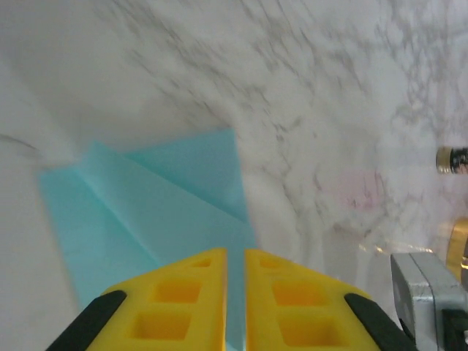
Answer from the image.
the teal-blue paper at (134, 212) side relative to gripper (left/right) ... left
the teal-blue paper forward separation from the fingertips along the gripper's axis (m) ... 0.036
